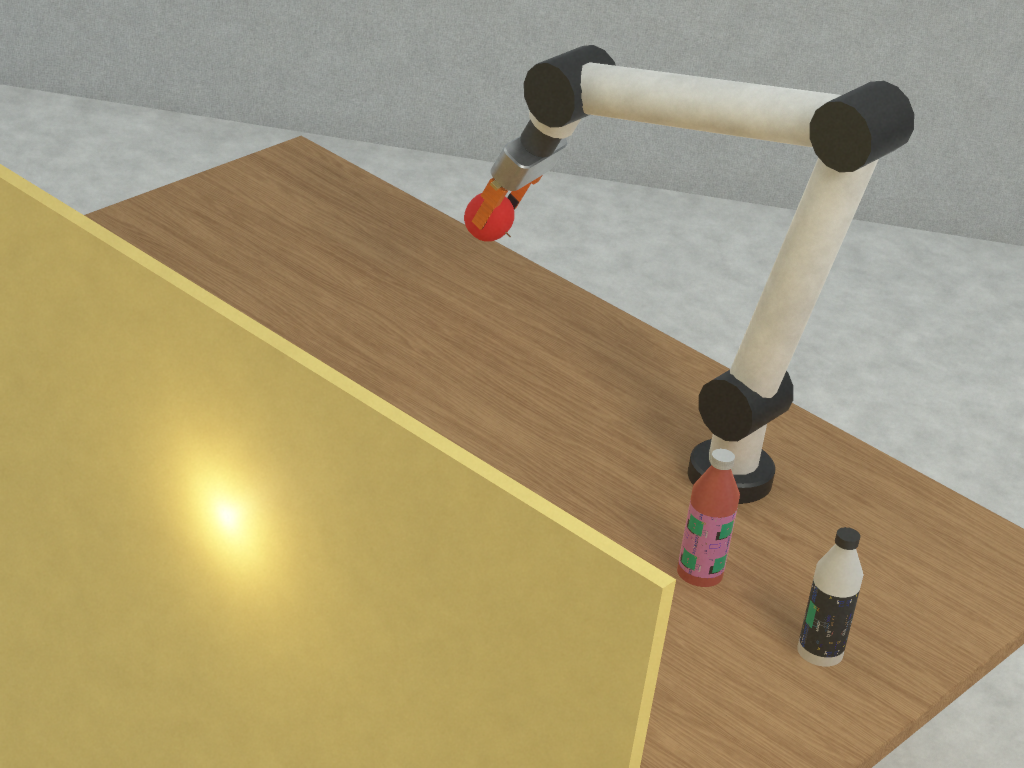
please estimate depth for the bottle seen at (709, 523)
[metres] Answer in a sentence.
Seen from the camera, the bottle seen at (709, 523) lies at a depth of 2.93 meters.
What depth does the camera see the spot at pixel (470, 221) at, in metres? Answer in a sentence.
The range from the camera to the spot at pixel (470, 221) is 3.32 meters.
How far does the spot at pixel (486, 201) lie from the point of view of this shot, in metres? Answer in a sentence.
The image puts the spot at pixel (486, 201) at a depth of 3.27 meters.
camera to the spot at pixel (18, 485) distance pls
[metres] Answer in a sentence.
The spot at pixel (18, 485) is at a depth of 2.79 meters.
